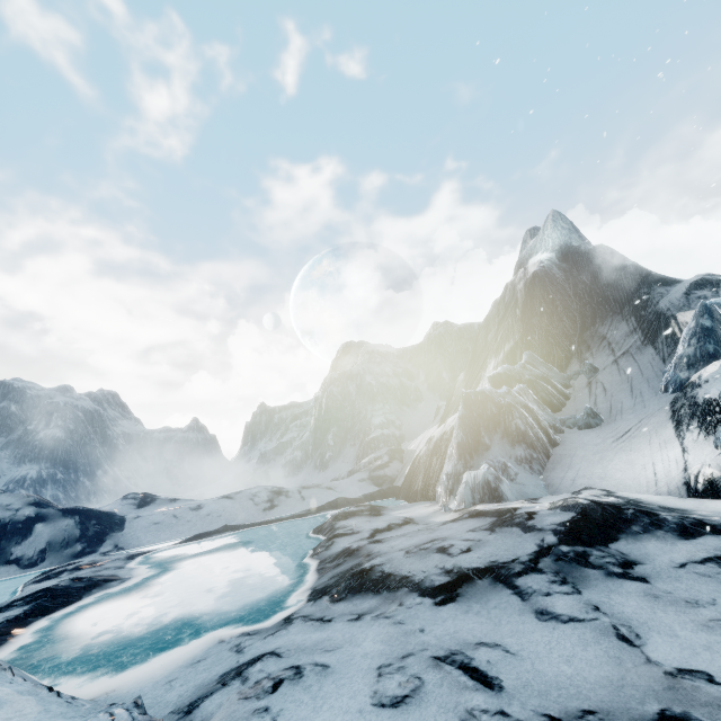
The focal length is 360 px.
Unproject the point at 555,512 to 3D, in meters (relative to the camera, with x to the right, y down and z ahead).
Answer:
(6.60, 5.11, 12.16)

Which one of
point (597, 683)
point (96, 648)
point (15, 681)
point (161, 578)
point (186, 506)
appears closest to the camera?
point (597, 683)

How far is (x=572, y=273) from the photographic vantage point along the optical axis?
4403cm

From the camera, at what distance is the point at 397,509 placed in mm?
24797

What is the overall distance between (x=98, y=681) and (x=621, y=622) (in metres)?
11.5

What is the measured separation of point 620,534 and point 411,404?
5965 cm

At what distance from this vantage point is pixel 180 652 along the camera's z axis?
9.20 meters

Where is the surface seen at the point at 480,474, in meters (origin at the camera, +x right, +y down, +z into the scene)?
(6.94, 6.62, 20.86)

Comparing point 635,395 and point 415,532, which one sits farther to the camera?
point 635,395

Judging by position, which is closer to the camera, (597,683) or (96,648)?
(597,683)

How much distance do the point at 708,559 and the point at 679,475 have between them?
9.87 meters

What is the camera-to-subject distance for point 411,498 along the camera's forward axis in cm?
2844

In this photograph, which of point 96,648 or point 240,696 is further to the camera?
point 96,648

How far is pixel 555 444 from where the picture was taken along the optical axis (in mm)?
23500

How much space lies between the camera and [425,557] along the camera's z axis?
1098cm

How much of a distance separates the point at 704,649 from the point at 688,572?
3.05m

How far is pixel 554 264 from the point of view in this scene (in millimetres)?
46500

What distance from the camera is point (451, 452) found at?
25719mm

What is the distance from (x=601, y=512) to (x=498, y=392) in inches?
670

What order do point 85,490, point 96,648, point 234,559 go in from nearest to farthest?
1. point 96,648
2. point 234,559
3. point 85,490

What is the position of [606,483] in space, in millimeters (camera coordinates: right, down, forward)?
(12312, 6170, 18031)

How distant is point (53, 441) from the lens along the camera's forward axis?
66.1 metres

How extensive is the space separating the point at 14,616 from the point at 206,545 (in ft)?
42.0
